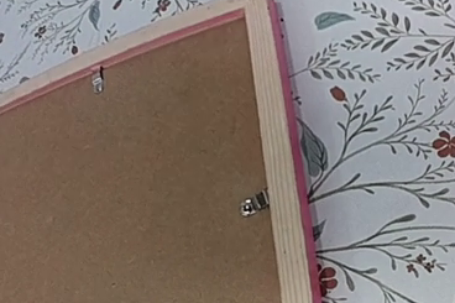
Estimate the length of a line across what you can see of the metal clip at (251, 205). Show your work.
True size ~ 1.5 cm
Edge pixels: (239, 212), (267, 198)
Size in the image = sqrt((267 - 239)**2 + (212 - 198)**2) = 31 px
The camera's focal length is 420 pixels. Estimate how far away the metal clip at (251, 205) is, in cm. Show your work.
Distance = focal length * true size / size in the image = 420 * 1.5 / 31 = 20.3 cm
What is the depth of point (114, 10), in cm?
30.8
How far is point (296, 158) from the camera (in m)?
0.206
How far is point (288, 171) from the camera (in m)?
0.198
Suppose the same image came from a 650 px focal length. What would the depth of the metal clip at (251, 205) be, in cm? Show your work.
Distance = focal length * true size / size in the image = 650 * 1.5 / 31 = 31.5 cm
